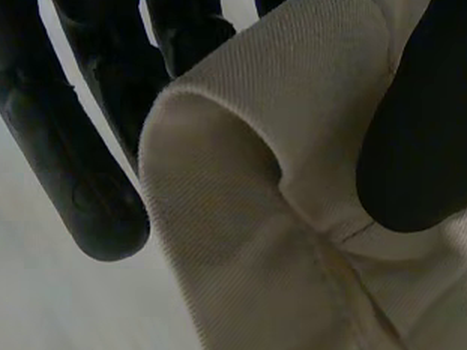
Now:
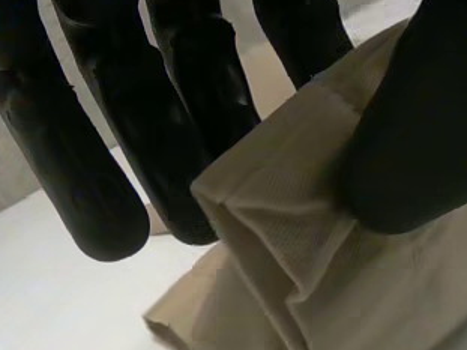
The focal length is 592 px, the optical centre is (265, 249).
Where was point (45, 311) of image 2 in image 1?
out of view
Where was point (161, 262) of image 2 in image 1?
out of view
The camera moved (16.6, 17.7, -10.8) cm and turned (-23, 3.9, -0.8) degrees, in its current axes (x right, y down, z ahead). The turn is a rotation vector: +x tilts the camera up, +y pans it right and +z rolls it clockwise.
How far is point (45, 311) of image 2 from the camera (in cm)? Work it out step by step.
Same point in image 1: out of view, so can't triangulate
Estimated depth: about 41.5 cm
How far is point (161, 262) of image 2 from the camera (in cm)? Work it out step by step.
Same point in image 1: out of view, so can't triangulate
Estimated depth: about 39.6 cm
